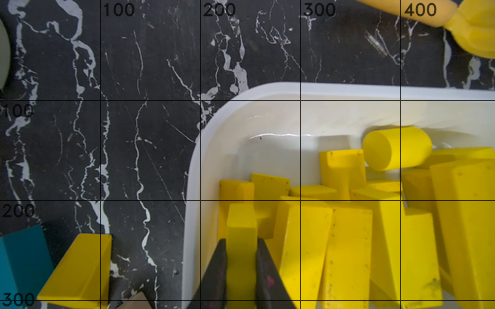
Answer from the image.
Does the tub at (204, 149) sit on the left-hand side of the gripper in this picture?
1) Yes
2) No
1
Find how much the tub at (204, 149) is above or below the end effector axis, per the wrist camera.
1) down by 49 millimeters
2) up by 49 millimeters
2
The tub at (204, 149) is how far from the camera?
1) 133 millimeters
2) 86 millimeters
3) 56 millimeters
2
